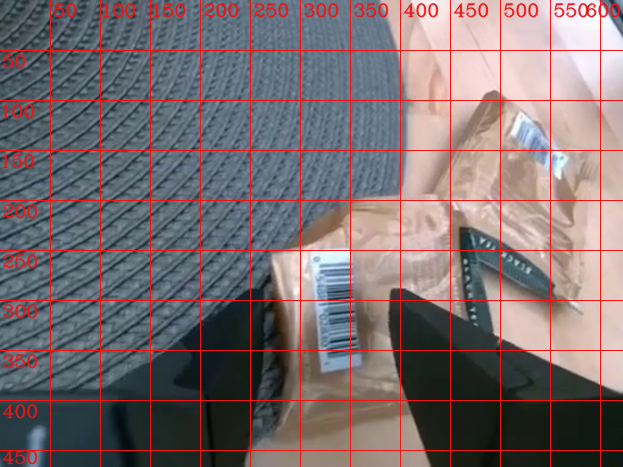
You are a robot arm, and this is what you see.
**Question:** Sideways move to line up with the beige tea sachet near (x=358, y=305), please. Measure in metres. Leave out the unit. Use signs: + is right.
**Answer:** 0.008

